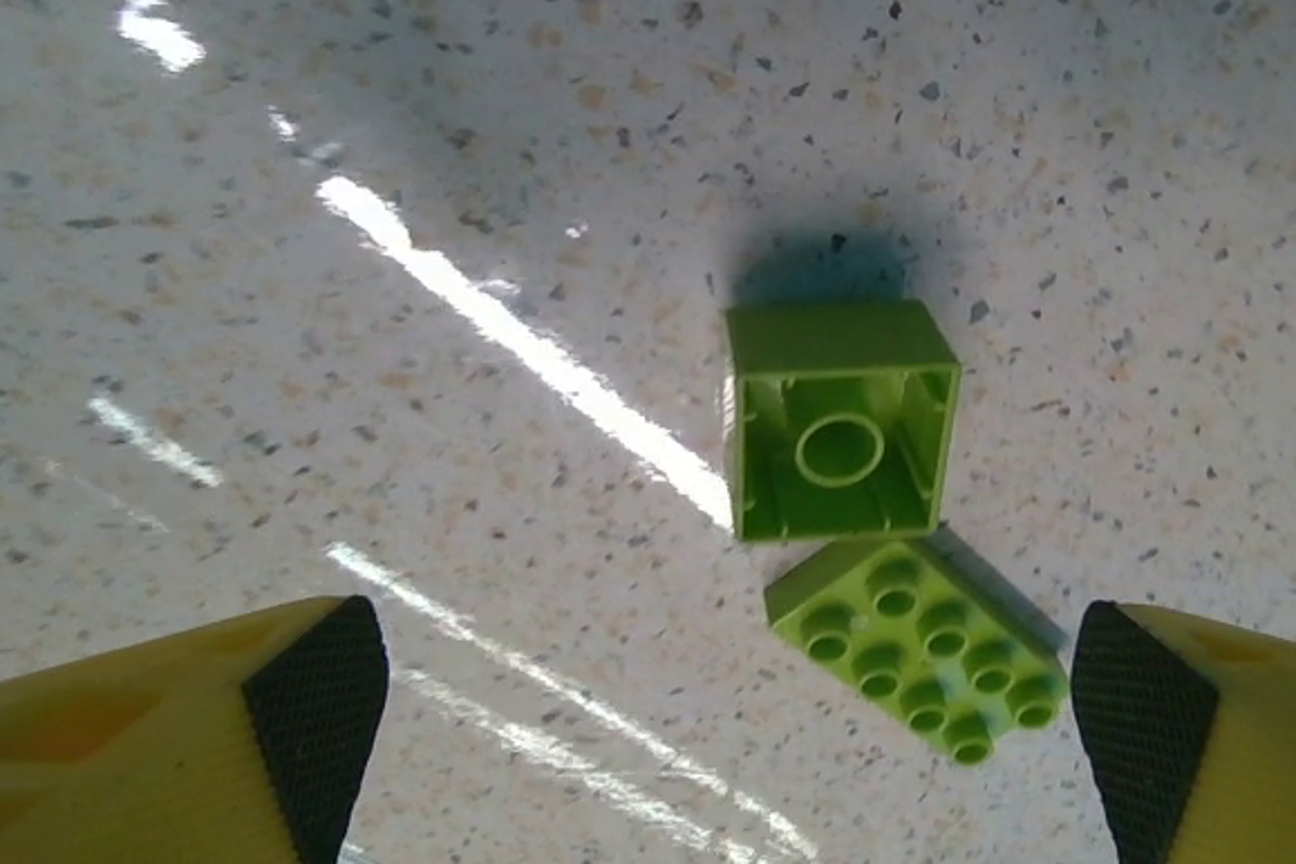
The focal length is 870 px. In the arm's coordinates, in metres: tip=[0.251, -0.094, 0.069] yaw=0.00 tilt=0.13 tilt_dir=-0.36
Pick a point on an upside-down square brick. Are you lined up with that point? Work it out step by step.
Upside-down square brick: at (844, 424)
Where the gripper would land: (688, 358)
Error right in the image ~ 0.022 m
Error up in the image ~ -0.003 m
Image right, in the arm's axes = (cos(yaw), sin(yaw)) = (cos(0.00), sin(0.00)) = (1.000, 0.000)
Image up, in the arm's axes = (-sin(yaw), cos(yaw)) = (0.000, 1.000)
Move = error right * image right + error up * image up = 0.022 * (1.000, 0.000) + (-0.003) * (0.000, 1.000) = (0.022, -0.003) m
New position = tip + move = (0.251, -0.094) + (0.022, -0.003) = (0.273, -0.097) m
Length of the move = sqrt(0.022**2 + (-0.003)**2) = 0.022 m
Lined up (within 0.02 m)? 0.022 >= 0.02, so no
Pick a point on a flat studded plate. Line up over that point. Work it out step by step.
Flat studded plate: at (918, 645)
Where the gripper would land: (688, 358)
Error right in the image ~ 0.042 m
Error up in the image ~ -0.062 m
Image right, in the arm's axes = (cos(yaw), sin(yaw)) = (cos(0.00), sin(0.00)) = (1.000, 0.000)
Image up, in the arm's axes = (-sin(yaw), cos(yaw)) = (0.000, 1.000)
Move = error right * image right + error up * image up = 0.042 * (1.000, 0.000) + (-0.062) * (0.000, 1.000) = (0.042, -0.062) m
New position = tip + move = (0.251, -0.094) + (0.042, -0.062) = (0.293, -0.156) m
Length of the move = sqrt(0.042**2 + (-0.062)**2) = 0.075 m
Lined up already (within 0.02 m)? 0.075 >= 0.02, so no
